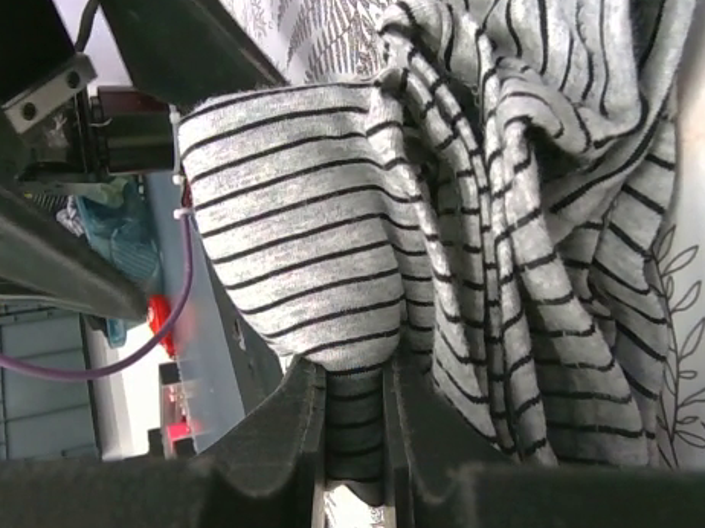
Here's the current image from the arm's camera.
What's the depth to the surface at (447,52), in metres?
0.105m.
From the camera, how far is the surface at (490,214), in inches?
3.7in.
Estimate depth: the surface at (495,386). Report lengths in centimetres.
10.0cm.
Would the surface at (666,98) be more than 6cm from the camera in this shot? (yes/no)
Yes.
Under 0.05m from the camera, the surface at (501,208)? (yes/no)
No.
